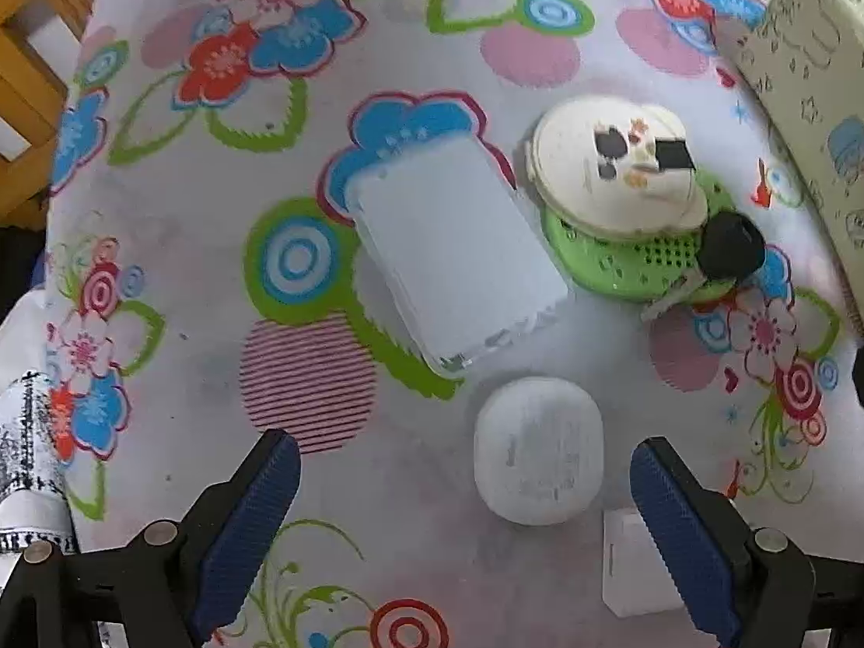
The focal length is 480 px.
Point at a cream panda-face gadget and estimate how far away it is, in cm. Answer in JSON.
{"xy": [616, 169], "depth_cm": 19.2}
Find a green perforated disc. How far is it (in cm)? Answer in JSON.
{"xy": [635, 253], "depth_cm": 19.2}
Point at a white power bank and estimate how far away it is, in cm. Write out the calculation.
Position in the image: (456, 253)
Edge pixels: (388, 285), (520, 210)
Span in the image = √((520 - 388)² + (285 - 210)²) = 152 px
Physical span ≈ 5.5 cm
Distance = focal length · physical span / span in the image = 480 · 5.5 / 152 = 17.4 cm
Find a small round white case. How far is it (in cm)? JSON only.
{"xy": [538, 470], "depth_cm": 15.8}
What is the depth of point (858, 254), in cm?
18.0
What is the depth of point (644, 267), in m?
0.190
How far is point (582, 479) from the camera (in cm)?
15.8
